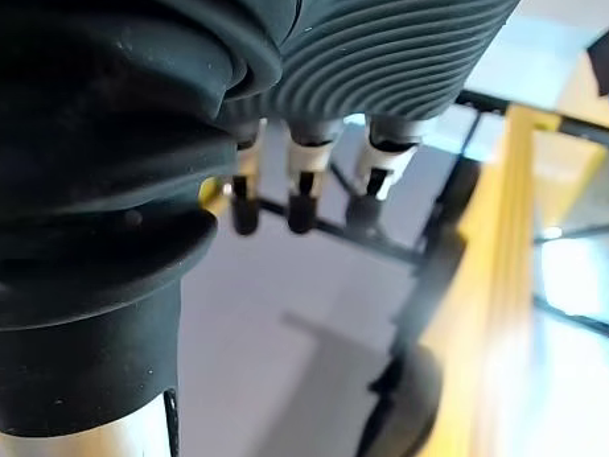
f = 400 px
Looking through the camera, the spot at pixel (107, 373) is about 67 millimetres away.
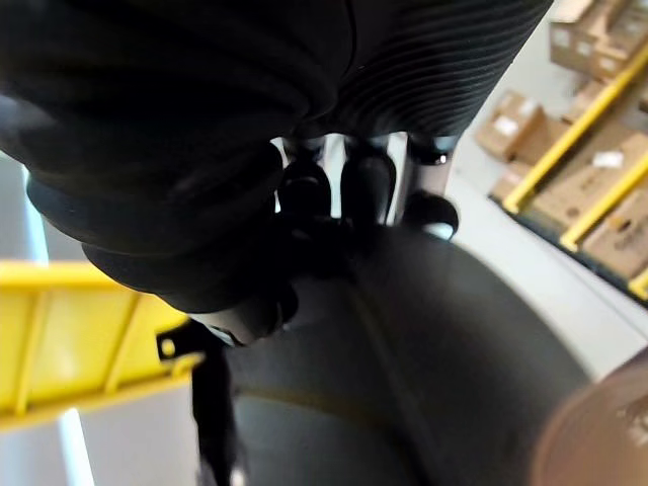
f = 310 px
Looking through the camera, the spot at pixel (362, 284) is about 100 millimetres away.
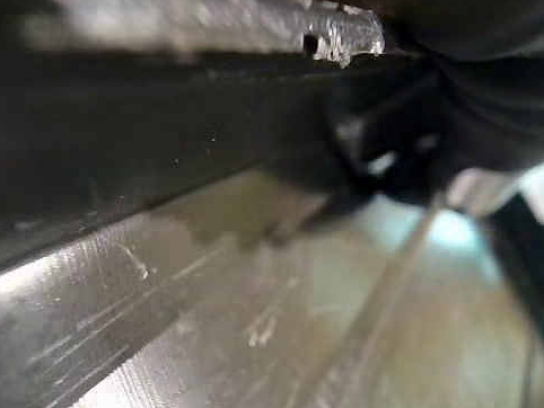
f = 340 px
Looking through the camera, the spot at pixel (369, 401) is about 97 millimetres away.
